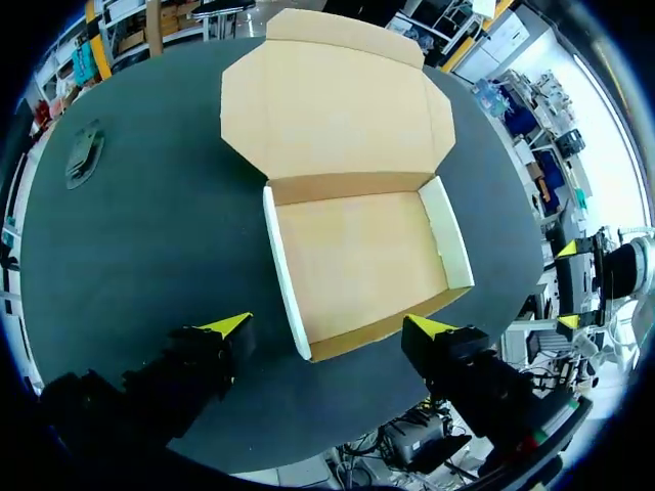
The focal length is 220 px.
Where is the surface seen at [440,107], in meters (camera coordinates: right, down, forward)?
(0.133, -0.158, 0.198)

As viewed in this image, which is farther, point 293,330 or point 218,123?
point 218,123

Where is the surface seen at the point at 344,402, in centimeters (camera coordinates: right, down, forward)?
(1.5, 16.3, 17.1)

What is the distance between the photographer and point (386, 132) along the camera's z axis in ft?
0.599

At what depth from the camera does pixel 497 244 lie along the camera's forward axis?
11.65 inches

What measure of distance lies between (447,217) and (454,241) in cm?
2.9

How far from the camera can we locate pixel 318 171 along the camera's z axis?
0.173m

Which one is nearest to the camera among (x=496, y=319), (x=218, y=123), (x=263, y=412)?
(x=263, y=412)

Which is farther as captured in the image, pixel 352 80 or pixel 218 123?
pixel 218 123

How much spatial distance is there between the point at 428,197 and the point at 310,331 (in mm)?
202

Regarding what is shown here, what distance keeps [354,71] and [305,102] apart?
63 mm

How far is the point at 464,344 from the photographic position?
60 millimetres

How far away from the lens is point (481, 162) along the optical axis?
0.347 meters

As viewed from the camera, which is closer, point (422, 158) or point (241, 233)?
point (241, 233)

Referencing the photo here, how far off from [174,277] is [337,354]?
6.14 inches

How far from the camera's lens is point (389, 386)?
0.617 feet

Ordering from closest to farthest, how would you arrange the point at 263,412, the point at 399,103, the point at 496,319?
the point at 263,412 < the point at 399,103 < the point at 496,319

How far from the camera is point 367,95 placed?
0.165 metres

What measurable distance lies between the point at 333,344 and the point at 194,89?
0.366 meters

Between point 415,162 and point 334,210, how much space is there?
101mm

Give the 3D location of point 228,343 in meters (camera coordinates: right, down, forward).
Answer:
(-0.042, 0.044, 0.077)

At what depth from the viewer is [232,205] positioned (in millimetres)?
190

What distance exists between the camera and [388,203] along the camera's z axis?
0.238m
